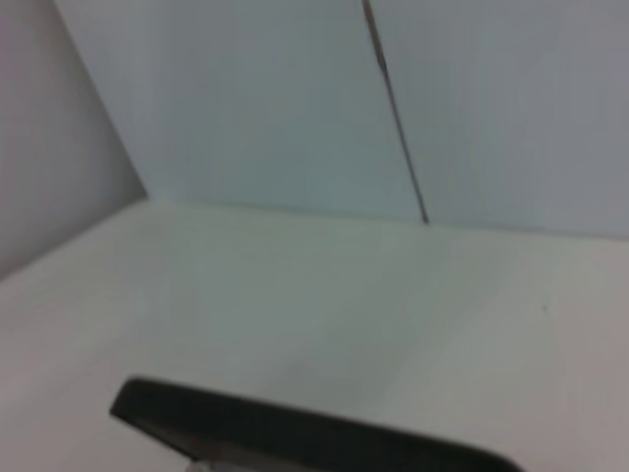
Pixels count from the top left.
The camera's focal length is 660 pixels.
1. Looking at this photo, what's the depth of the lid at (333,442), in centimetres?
19.7
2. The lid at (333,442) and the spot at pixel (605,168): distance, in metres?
0.252
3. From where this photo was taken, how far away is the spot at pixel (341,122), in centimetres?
49.3
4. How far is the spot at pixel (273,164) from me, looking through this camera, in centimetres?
58.1
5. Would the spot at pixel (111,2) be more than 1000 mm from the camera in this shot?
no
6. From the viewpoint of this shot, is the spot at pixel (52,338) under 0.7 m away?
yes
